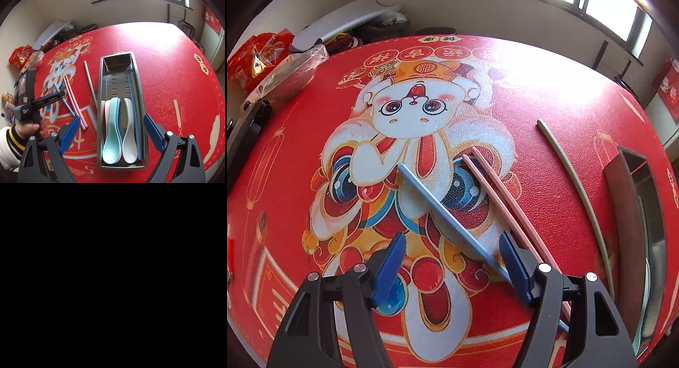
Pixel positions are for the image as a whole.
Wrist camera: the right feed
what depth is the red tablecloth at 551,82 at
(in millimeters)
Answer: About 224 mm.
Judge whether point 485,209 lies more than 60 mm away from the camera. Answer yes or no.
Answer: yes
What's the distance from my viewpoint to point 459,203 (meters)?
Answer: Estimated at 0.138 m.
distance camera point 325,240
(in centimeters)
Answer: It's 12.1 cm away.
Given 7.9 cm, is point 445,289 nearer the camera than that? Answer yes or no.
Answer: no
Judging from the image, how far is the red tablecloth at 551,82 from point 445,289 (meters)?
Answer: Somewhere around 0.333 m.
